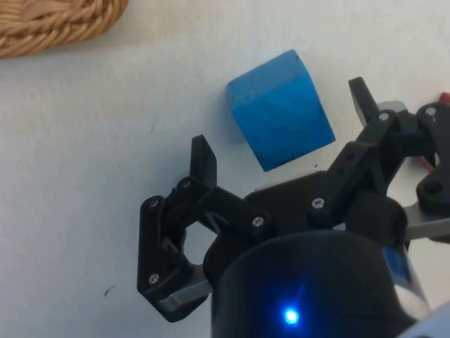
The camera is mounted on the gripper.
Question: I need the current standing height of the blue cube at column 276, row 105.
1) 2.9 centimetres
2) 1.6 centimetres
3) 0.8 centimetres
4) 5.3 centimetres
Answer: 4

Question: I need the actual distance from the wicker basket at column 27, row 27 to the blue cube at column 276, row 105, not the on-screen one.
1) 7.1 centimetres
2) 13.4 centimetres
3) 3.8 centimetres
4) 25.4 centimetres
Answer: 2

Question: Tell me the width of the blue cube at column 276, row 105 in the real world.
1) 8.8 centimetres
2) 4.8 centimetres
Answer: 2

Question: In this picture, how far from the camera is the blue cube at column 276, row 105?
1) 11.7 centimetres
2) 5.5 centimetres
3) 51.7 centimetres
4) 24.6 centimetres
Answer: 4

